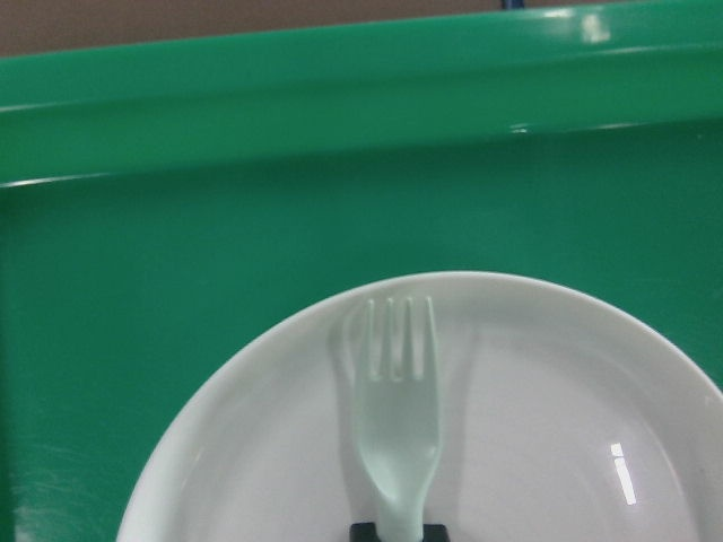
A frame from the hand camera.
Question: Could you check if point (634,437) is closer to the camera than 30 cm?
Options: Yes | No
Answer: Yes

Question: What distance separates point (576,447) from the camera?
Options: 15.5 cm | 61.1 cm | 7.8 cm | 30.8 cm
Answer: 15.5 cm

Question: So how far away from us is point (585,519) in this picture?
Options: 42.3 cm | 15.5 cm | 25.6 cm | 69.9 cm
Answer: 15.5 cm

